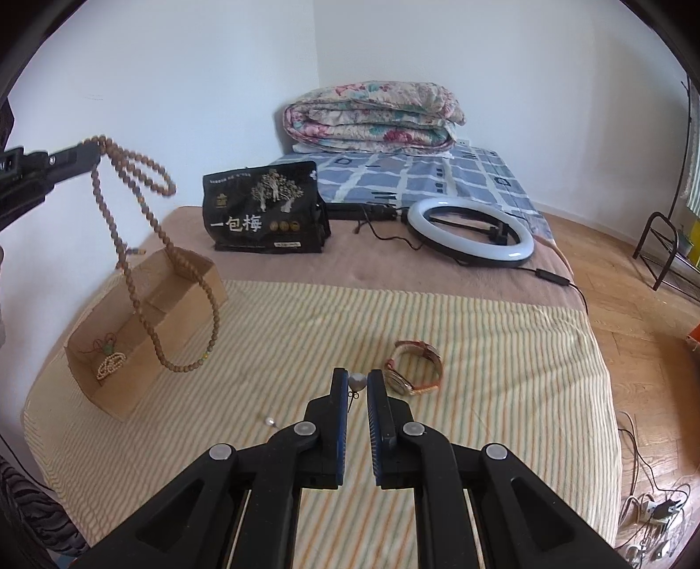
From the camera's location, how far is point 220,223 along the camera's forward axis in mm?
459

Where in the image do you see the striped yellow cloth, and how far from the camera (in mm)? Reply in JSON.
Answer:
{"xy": [482, 351], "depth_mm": 279}

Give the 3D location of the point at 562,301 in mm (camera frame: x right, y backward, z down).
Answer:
(338, -334, 21)

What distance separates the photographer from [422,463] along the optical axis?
0.060m

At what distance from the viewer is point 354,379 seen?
0.121m

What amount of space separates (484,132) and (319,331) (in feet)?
4.912

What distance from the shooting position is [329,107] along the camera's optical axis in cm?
95.1

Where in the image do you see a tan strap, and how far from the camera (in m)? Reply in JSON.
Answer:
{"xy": [414, 366], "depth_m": 0.275}

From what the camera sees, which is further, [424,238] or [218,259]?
[218,259]

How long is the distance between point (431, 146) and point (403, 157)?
138mm

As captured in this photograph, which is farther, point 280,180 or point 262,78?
point 262,78

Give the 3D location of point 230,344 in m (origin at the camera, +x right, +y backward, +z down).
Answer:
(-0.150, -0.311, 0.073)

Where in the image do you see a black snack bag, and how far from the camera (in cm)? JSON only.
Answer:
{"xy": [266, 208], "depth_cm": 43.9}

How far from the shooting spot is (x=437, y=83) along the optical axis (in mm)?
1117

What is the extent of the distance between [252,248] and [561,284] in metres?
0.561

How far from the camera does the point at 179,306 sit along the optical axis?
290 mm

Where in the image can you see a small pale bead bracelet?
(111, 364)

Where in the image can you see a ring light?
(470, 232)

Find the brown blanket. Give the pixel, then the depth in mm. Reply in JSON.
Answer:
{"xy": [284, 272], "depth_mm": 422}

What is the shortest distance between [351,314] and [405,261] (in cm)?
14.4

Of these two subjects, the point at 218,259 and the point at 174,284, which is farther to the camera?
the point at 218,259

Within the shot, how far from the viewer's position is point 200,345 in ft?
1.024

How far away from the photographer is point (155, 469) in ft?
0.596
